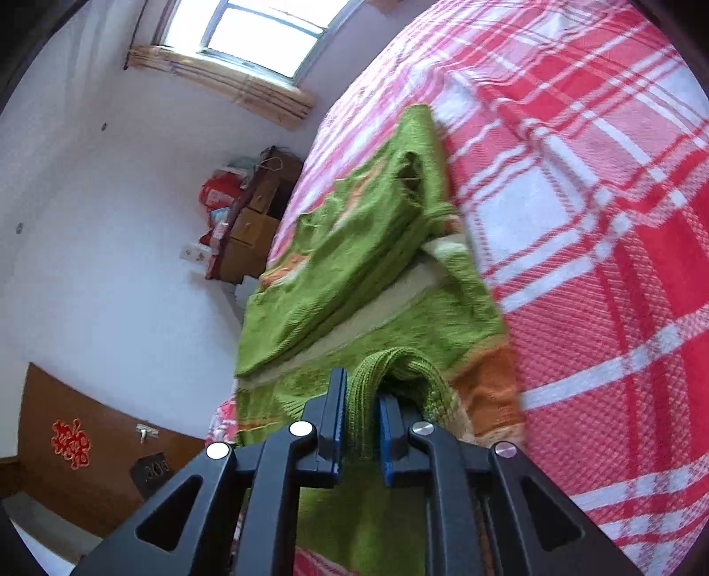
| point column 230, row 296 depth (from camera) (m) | 2.0 |
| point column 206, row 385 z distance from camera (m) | 1.7 |
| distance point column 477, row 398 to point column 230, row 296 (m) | 2.2 |
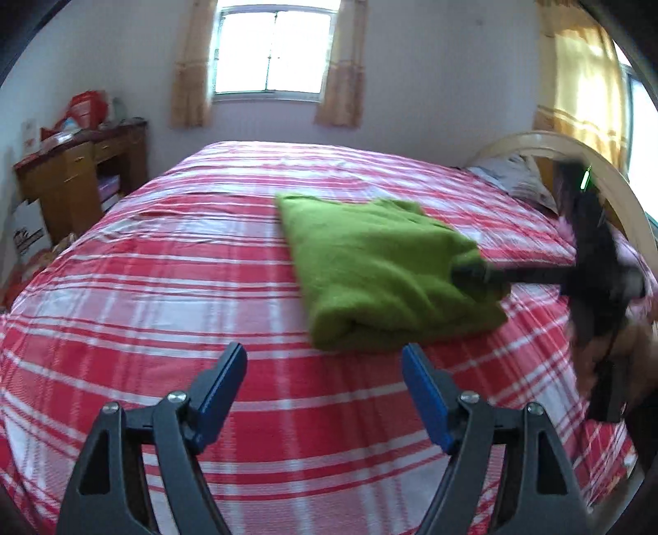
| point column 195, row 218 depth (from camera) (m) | 0.3 |
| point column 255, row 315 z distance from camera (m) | 0.2 |
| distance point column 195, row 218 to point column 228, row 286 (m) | 0.2 |
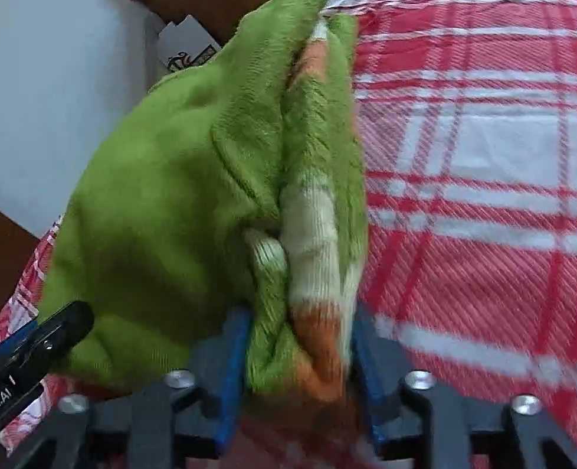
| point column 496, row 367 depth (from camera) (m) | 0.1 |
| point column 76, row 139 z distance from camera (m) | 1.4 |
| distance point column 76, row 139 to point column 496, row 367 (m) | 1.7 |
